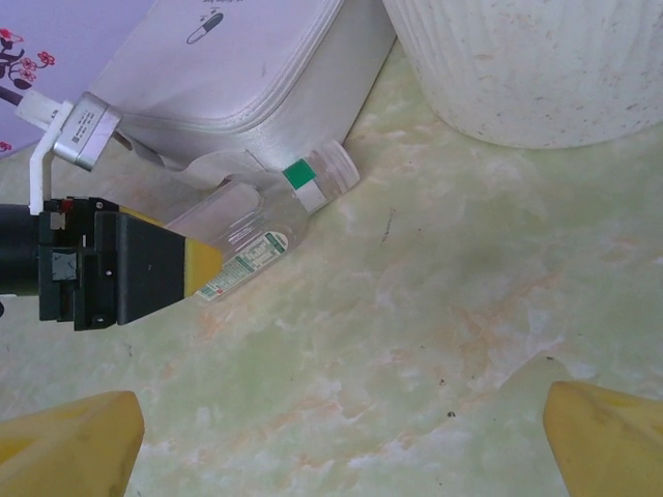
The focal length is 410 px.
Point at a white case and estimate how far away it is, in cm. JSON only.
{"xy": [263, 78], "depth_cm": 28.0}
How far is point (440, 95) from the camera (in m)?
0.28
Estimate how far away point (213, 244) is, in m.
0.31
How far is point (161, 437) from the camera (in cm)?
30.1
